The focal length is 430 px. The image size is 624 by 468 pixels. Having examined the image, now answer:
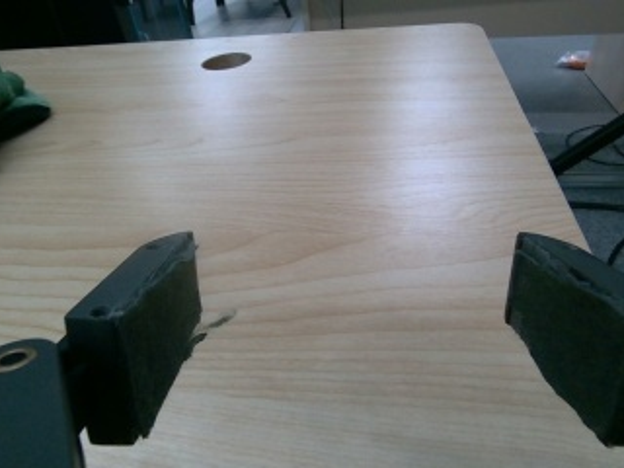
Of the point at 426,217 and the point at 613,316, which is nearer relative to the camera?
the point at 613,316

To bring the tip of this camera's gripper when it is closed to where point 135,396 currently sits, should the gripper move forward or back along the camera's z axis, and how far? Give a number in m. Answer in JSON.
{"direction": "back", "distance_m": 0.045}

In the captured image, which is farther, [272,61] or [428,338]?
[272,61]

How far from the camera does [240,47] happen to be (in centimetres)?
45.6

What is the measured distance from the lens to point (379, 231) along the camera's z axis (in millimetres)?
203

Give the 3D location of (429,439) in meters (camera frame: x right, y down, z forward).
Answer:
(0.036, 0.062, 0.127)

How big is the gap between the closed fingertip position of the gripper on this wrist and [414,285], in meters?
0.071

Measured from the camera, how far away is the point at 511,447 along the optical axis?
0.123 meters

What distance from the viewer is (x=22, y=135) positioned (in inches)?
13.16

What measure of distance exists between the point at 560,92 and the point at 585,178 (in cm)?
70.2

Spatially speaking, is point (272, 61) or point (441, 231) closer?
point (441, 231)

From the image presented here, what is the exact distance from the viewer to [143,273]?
7.7cm

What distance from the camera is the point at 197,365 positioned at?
0.156 meters

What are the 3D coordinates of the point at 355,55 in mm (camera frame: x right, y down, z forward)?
(42, -170, 402)

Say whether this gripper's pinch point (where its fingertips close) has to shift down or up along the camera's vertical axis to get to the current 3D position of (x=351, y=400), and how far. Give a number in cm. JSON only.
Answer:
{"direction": "down", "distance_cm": 4.9}

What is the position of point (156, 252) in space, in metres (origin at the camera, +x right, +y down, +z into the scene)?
(-0.031, 0.004, 0.087)

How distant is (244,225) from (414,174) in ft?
0.321

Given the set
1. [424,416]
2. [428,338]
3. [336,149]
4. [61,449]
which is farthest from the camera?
[336,149]

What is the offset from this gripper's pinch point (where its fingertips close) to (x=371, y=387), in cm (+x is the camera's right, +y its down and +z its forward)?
(0.9, 4.5, 3.0)

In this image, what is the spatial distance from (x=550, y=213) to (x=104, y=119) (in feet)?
1.061

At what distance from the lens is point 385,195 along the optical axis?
0.735 feet

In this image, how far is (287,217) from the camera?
8.59 inches

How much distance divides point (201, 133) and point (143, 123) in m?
0.058

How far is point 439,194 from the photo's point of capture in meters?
0.220

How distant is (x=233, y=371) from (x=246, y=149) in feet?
0.539

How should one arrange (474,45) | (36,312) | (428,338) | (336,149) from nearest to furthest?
(428,338), (36,312), (336,149), (474,45)

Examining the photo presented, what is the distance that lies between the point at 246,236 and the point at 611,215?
4.682 feet
